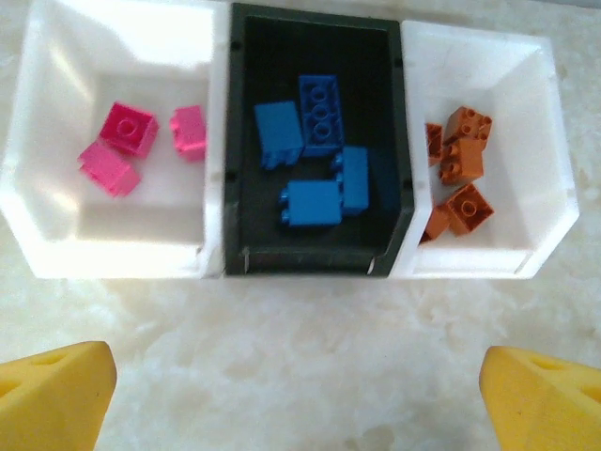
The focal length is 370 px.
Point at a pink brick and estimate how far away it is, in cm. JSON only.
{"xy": [189, 127], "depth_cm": 27.2}
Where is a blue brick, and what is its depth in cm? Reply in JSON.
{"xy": [278, 122], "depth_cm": 28.0}
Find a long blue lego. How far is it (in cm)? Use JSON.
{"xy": [312, 202], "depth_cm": 27.2}
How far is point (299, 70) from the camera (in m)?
0.301
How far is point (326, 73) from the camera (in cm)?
30.4
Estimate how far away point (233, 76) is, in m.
0.235
